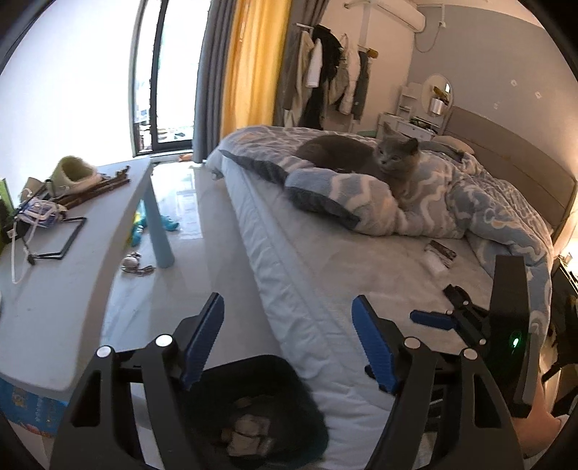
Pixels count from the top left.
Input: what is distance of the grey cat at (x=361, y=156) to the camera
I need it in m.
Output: 0.487 m, roughly.
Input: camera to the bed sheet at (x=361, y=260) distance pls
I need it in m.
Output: Looks like 0.348 m.
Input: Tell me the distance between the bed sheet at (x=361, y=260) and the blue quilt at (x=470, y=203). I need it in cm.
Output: Straight line: 40.5 cm.
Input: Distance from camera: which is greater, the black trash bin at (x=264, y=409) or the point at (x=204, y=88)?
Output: The point at (x=204, y=88) is the farther one.
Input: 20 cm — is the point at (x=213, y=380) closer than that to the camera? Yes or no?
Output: no
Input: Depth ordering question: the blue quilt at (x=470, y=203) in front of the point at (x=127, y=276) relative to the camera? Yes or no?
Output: yes
